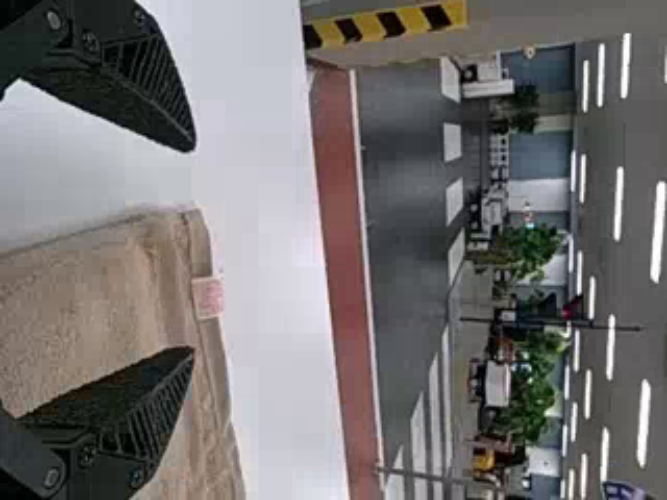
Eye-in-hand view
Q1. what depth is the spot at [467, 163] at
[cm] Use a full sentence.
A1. The estimated depth of the spot at [467, 163] from the camera is 886.7 cm.

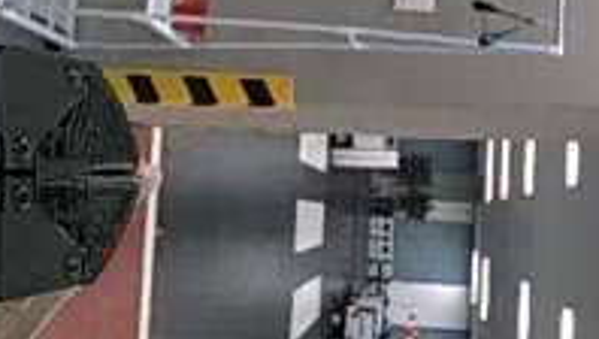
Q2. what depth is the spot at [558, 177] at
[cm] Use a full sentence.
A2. The estimated depth of the spot at [558, 177] from the camera is 677.3 cm.

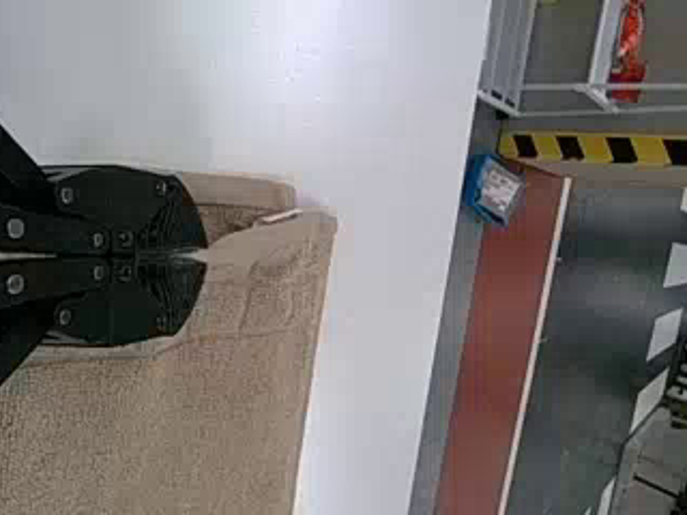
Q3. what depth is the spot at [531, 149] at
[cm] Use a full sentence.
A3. The estimated depth of the spot at [531, 149] from the camera is 191.2 cm.

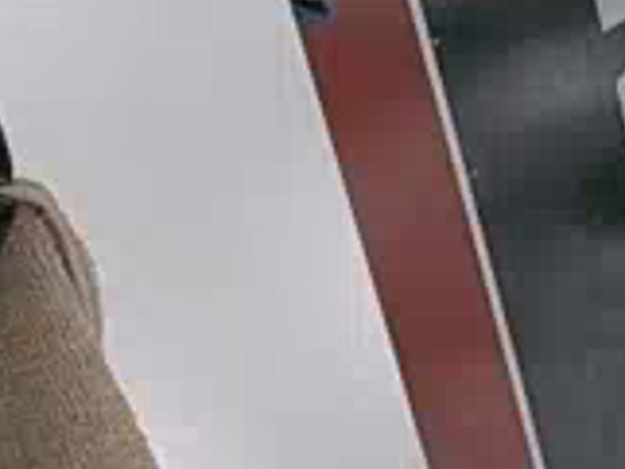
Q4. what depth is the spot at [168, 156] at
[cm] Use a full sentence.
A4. The estimated depth of the spot at [168, 156] from the camera is 39.1 cm.

